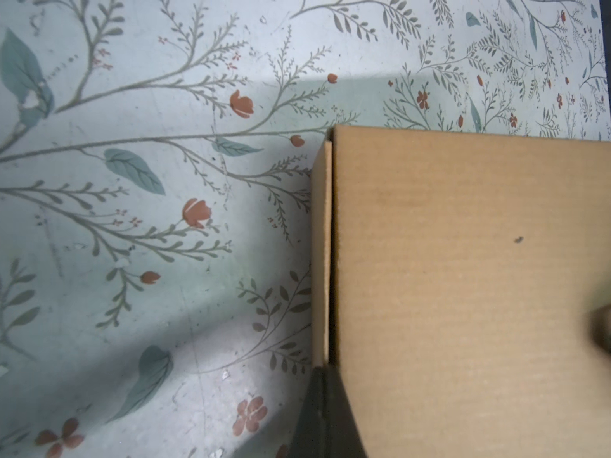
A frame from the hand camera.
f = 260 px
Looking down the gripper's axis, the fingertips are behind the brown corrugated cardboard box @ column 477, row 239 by 2.9 cm.
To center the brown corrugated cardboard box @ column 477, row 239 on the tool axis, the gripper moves 6.1 cm to the right and 3.9 cm up.
